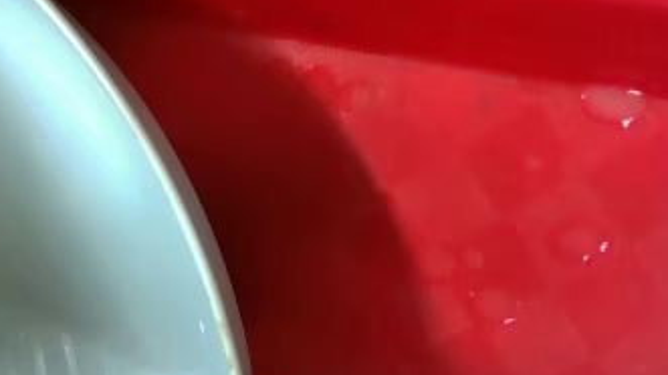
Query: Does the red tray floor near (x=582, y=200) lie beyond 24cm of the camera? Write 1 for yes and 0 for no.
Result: 0
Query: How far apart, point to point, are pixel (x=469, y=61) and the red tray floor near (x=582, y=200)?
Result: 2.6cm
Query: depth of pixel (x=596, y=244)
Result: 10.2cm
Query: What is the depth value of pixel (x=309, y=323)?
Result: 11.2cm
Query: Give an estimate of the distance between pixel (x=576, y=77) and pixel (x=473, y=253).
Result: 3.0cm
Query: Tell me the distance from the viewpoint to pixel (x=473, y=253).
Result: 10.5cm
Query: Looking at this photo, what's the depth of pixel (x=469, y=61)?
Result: 10.0cm
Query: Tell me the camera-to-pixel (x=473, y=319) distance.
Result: 10.7cm
